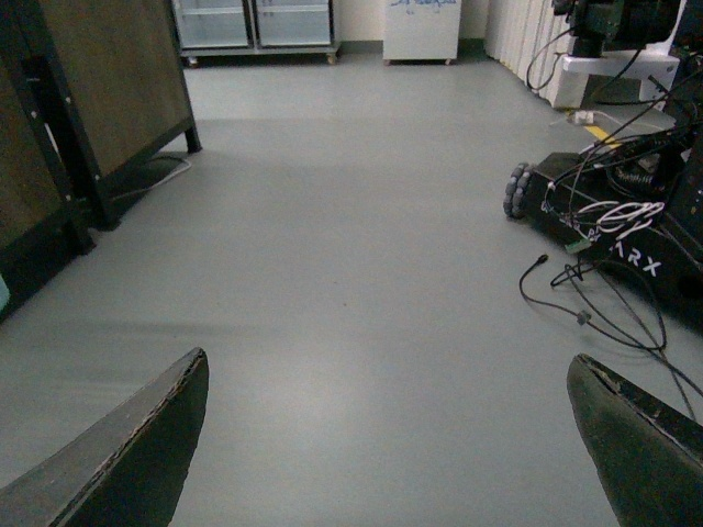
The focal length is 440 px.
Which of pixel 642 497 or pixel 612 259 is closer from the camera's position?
pixel 642 497

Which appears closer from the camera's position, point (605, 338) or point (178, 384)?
point (178, 384)

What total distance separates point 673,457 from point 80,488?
9.1 cm

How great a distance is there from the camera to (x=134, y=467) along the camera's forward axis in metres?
0.070

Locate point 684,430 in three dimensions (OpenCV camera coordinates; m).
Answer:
(0.056, 0.027, 0.073)

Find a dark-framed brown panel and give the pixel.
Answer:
[99,99]

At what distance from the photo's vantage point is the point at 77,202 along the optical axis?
1136mm

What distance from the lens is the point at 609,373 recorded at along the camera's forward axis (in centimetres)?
8.9

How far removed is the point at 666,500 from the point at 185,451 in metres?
0.087

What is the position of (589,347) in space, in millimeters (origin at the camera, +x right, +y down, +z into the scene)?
(444, 147, 812)

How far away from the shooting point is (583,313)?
2.870 ft

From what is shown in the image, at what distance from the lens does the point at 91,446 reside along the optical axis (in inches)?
2.67

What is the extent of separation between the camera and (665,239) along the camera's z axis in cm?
79.3

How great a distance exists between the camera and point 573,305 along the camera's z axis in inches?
36.26

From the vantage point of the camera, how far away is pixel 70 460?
0.214 ft

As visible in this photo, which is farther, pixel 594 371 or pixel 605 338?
pixel 605 338

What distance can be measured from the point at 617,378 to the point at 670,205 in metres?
0.907

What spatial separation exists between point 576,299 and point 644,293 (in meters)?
0.141
